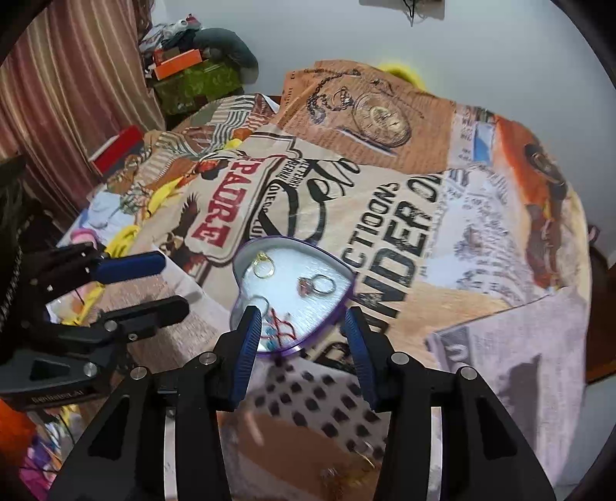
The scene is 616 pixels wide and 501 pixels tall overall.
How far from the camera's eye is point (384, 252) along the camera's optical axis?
0.213 m

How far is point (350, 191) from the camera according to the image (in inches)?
10.54

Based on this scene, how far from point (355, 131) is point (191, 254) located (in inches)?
14.11

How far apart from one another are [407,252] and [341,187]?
115mm

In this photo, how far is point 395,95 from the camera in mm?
426

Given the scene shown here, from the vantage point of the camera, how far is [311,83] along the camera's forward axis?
41.0 cm

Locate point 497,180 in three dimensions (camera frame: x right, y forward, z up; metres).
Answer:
(0.308, 0.261, 0.116)

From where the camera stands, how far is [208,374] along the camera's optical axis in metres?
0.070

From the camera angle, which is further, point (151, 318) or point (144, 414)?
point (151, 318)

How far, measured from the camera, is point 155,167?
643 millimetres

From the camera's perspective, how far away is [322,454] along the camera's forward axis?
10.7 cm

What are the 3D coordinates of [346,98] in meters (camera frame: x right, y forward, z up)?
(0.094, 0.400, 0.317)

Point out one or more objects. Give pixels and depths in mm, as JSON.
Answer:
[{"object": "glossy purple metal-looking heart tin", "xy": [348, 293], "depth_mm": 170}]

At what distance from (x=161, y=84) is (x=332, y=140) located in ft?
4.707

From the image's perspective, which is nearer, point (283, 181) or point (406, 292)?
point (406, 292)

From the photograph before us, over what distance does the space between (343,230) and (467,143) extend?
458 mm

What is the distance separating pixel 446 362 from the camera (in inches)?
5.18

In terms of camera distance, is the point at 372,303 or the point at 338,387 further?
the point at 372,303
